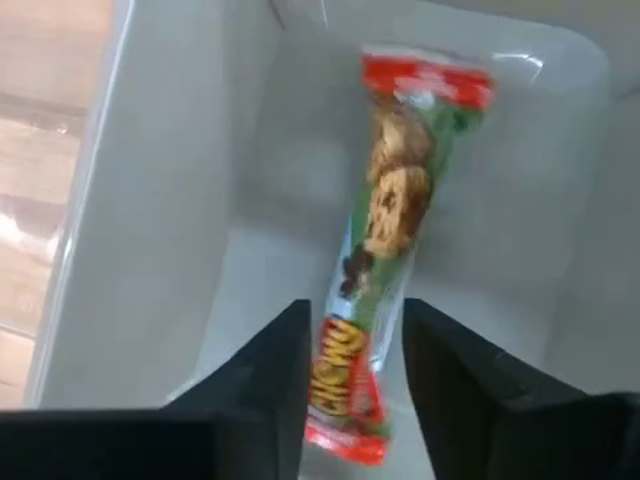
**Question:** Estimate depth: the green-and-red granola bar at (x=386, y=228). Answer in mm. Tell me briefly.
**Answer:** Close to 118 millimeters.

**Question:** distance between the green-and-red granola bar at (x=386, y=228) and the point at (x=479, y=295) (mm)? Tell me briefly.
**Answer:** 63 millimeters or so.

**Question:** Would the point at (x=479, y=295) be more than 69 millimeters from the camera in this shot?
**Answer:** Yes

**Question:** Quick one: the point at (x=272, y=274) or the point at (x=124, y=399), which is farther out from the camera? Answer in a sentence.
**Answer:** That's the point at (x=272, y=274).

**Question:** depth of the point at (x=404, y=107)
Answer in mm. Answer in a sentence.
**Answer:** The camera is 115 millimeters from the point at (x=404, y=107).

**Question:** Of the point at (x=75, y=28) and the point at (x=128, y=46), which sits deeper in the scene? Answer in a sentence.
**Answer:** The more distant is the point at (x=75, y=28).

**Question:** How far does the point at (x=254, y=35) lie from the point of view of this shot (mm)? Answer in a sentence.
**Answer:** I'd say 150 millimeters.

